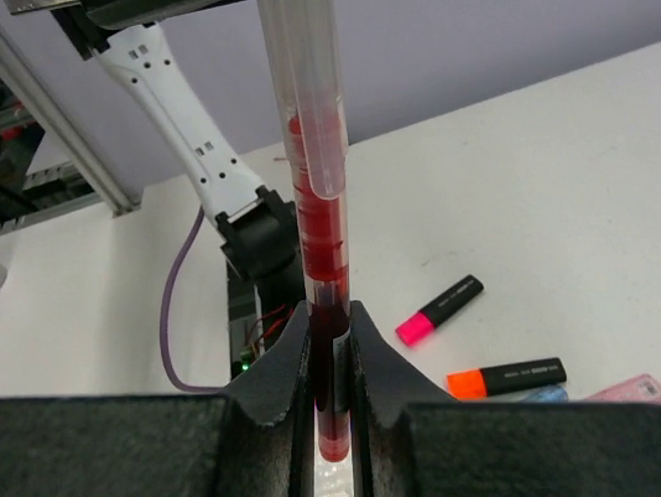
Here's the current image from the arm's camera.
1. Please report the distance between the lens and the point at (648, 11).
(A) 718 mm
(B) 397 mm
A
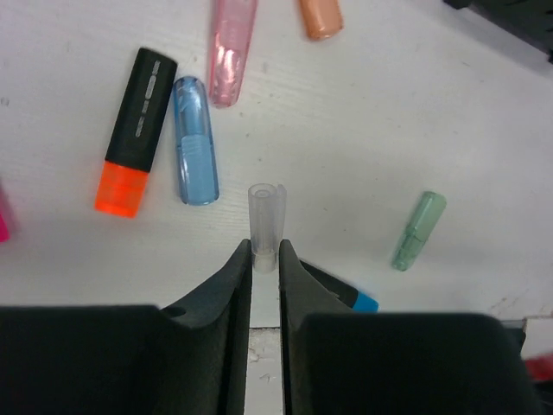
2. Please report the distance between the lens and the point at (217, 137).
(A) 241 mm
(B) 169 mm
A
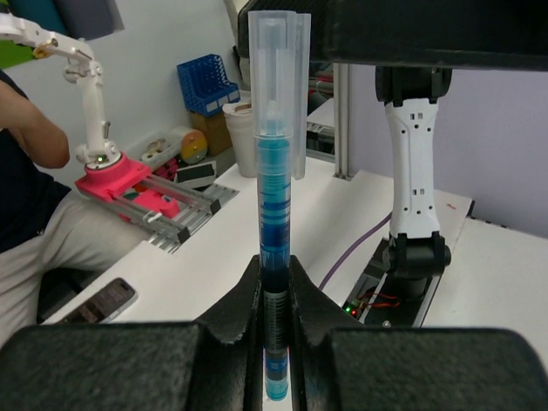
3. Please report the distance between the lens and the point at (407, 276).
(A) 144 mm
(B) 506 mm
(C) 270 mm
B
